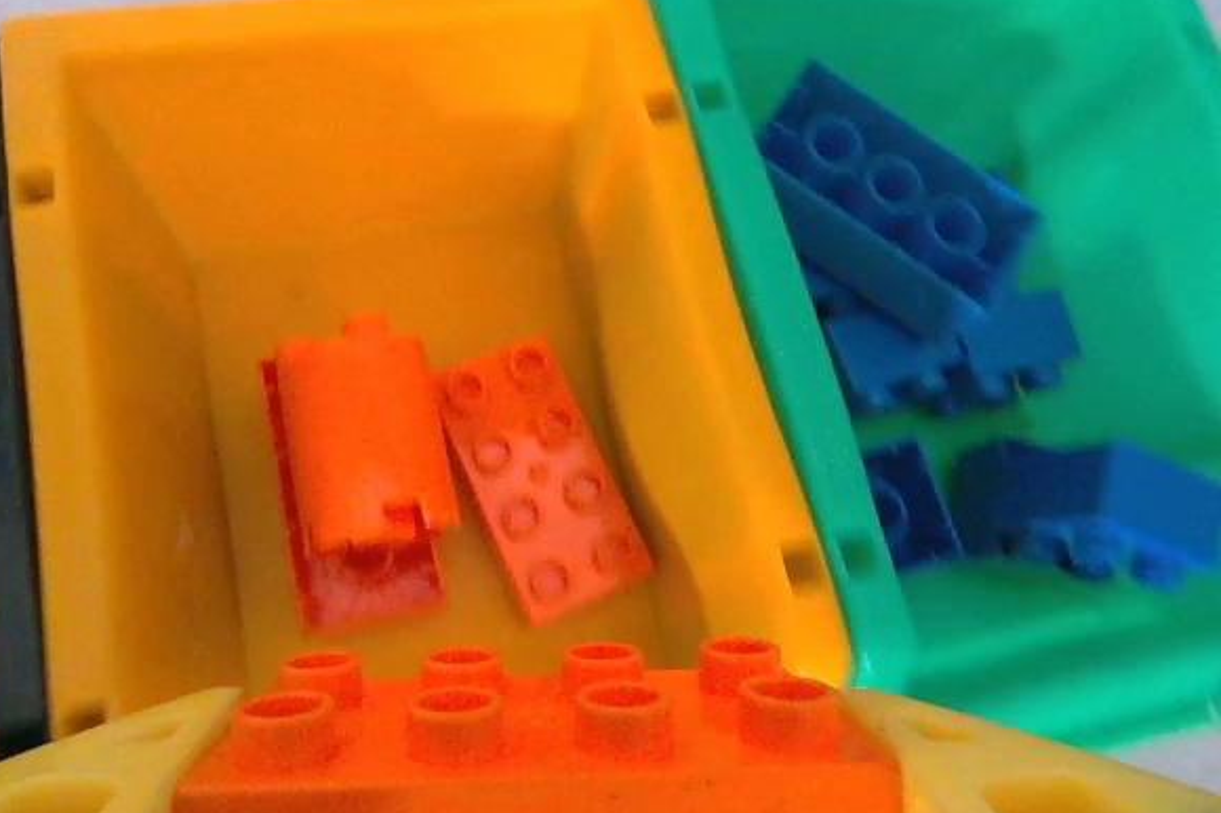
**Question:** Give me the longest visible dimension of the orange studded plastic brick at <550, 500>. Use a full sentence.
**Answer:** The span of the orange studded plastic brick at <550, 500> along its longest direction is 0.062 m.

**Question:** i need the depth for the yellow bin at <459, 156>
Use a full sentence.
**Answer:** In this image, the depth of the yellow bin at <459, 156> is roughly 0.197 m.

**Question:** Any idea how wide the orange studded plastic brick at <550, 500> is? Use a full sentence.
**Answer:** Edge to edge, the orange studded plastic brick at <550, 500> spans 0.031 m.

